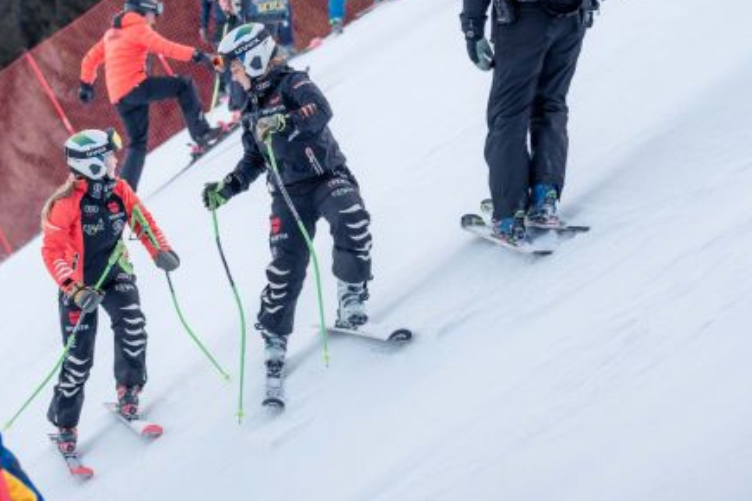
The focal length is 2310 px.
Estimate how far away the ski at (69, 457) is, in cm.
1328.1
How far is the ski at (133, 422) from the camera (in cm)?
1314.8
